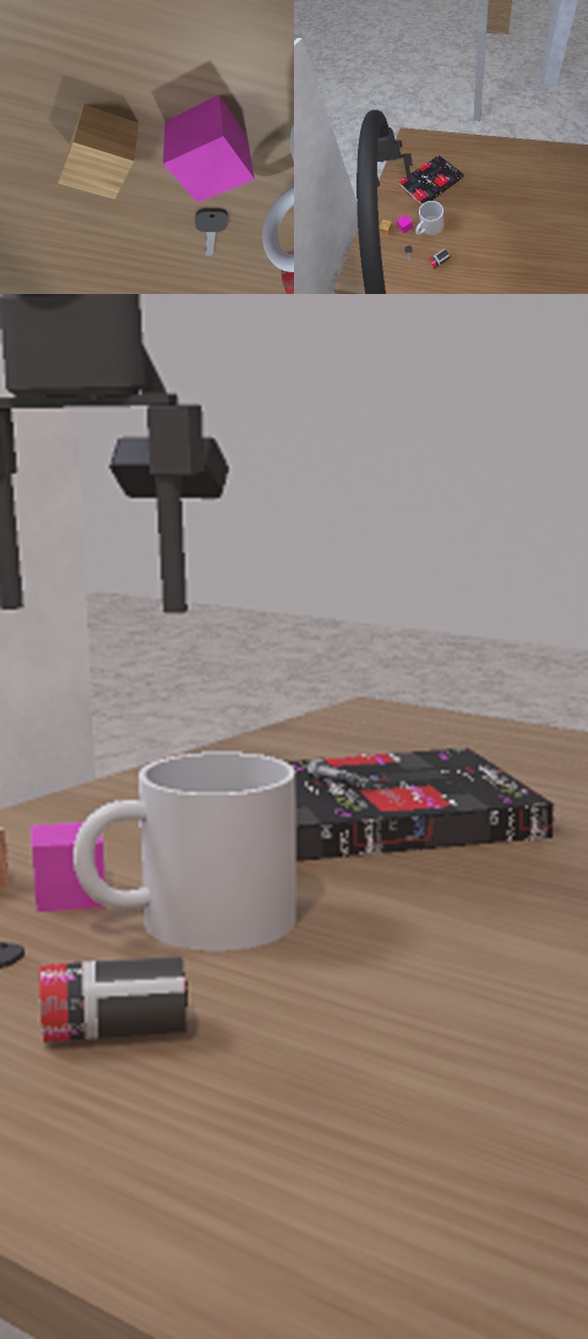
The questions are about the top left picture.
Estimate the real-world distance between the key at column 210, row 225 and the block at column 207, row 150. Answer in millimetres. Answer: 110 millimetres
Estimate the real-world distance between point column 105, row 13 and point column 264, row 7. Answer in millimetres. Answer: 79 millimetres
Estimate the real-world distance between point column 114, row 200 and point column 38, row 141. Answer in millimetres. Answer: 68 millimetres
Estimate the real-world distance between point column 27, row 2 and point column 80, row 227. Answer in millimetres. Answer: 175 millimetres
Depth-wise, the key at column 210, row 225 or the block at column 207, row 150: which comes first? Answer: the block
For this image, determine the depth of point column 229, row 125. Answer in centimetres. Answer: 24.0 centimetres
